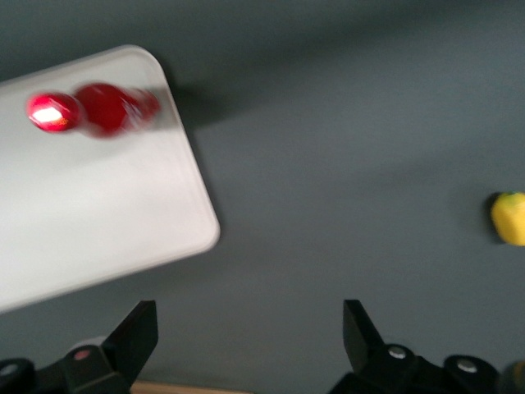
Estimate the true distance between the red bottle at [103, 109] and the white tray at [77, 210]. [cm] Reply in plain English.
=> A straight line from the red bottle at [103, 109] to the white tray at [77, 210] would be 20.7 cm long.
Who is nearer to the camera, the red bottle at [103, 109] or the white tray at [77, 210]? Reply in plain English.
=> Of the red bottle at [103, 109] and the white tray at [77, 210], the one in front from the camera's view is the red bottle.
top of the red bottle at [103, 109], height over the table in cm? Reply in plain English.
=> The top of the red bottle at [103, 109] is 17.6 cm above the table.
